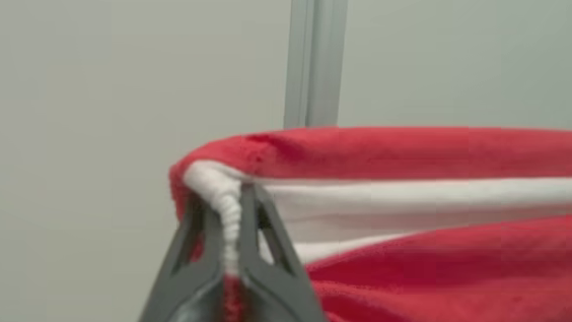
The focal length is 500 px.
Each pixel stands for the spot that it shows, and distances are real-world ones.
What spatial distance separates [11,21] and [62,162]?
12.9 centimetres

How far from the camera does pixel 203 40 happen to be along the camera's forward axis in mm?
494

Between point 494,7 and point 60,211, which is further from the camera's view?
point 494,7

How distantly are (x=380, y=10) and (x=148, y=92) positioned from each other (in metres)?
0.286

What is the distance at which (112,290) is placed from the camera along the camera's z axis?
1.606 feet

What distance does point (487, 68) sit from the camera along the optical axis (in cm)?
66.7

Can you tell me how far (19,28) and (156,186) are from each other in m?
0.192

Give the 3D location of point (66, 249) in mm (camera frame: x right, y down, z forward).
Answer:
(-210, 85, 460)

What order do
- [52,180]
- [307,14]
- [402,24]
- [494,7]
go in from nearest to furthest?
[52,180], [307,14], [402,24], [494,7]

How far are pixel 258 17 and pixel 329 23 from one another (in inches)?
3.44

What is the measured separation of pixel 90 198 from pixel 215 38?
20.1 centimetres

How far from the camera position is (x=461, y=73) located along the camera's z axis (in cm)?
65.0

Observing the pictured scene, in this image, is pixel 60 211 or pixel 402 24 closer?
pixel 60 211

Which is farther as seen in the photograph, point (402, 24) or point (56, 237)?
point (402, 24)

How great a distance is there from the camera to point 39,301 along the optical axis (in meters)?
0.454

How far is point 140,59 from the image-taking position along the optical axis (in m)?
0.465

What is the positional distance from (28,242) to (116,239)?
0.081m

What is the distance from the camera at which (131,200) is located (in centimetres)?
48.6

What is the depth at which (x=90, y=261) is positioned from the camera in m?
0.474

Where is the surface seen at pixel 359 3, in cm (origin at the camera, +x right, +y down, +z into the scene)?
(8.2, -17.6, 56.8)

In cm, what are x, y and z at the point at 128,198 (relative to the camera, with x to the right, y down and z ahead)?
(-15.7, 3.8, 48.4)

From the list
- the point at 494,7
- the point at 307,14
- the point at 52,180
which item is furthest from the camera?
the point at 494,7

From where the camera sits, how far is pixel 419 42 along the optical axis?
0.614m
